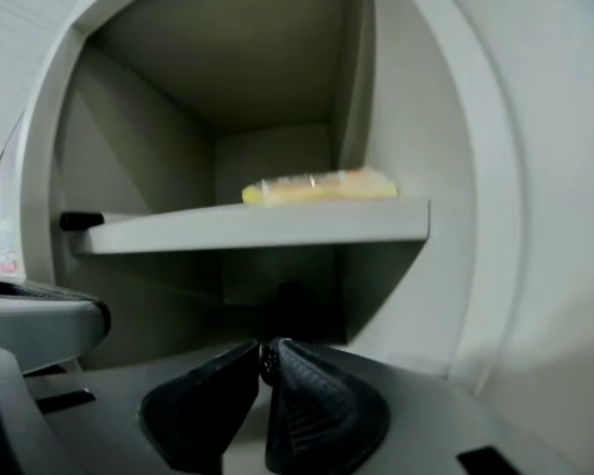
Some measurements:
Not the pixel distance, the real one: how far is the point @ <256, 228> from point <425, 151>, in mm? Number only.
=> 100
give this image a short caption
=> gripper facing a shelf with a yellowish packet
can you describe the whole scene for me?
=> a pale compartment with a curved rim is split by a white shelf, and a shiny yellowish packet lies on top of it. there's a dark object at the left end of the shelf, and the space below is in shadow. black gripper fingers stick up from the bottom of the view.
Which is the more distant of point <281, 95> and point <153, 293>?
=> point <281, 95>
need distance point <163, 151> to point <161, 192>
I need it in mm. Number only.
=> 73
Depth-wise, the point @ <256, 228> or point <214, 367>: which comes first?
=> point <214, 367>
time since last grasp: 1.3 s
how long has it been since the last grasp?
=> it's been 1.3 s since the last grasp.
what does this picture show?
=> a dark two-fingered gripper in front of a pale rounded compartment with a shelf that has a yellowish packet on it.
